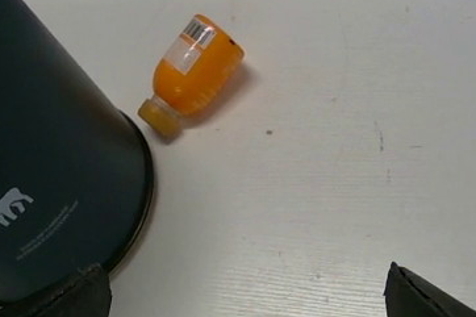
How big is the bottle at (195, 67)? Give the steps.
Actual size ~ 11.9 cm
Edges: (150, 126), (223, 31)
Apparent size = sqrt((223 - 150)**2 + (126 - 31)**2) = 120 px
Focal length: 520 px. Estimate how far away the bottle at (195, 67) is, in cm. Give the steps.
Distance = focal length * actual size / apparent size = 520 * 11.9 / 120 = 51.6 cm
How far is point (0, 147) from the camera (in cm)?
32.8
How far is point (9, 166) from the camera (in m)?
0.339
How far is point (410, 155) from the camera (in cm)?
48.2
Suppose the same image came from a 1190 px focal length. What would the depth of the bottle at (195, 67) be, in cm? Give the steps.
Distance = focal length * actual size / apparent size = 1190 * 11.9 / 120 = 118.0 cm
